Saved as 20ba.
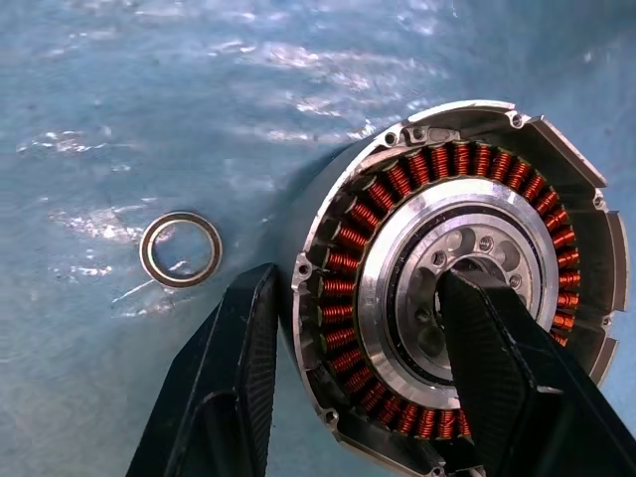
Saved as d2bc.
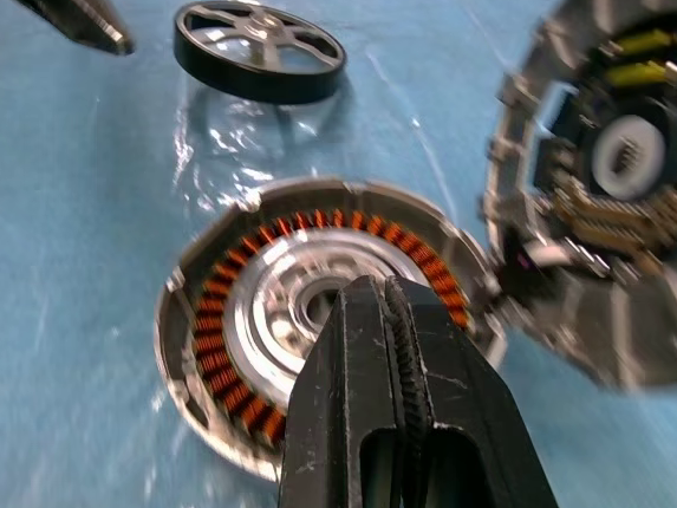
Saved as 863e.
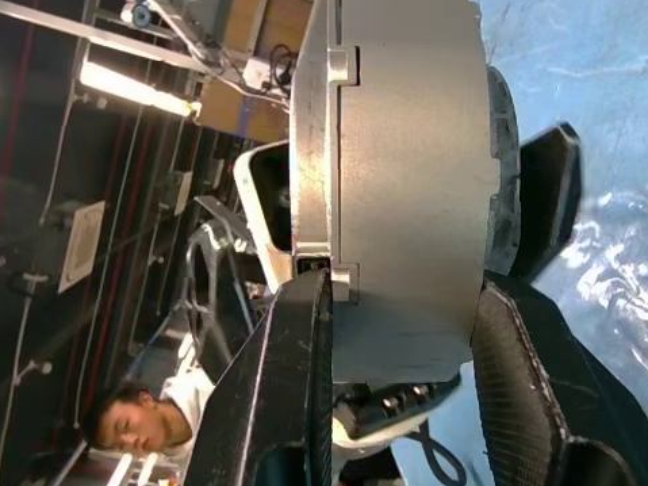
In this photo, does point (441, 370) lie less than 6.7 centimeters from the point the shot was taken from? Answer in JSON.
{"result": false}

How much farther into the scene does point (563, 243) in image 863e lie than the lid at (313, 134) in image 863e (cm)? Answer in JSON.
{"result_cm": 2.6}

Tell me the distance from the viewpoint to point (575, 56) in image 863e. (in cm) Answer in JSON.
{"result_cm": 31.2}

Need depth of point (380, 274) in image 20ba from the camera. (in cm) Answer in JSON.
{"result_cm": 9.5}

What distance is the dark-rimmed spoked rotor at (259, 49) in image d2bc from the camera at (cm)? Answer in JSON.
{"result_cm": 21.3}

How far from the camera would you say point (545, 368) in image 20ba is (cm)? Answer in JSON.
{"result_cm": 6.4}

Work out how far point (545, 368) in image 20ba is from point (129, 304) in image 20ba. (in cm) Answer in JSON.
{"result_cm": 9.5}

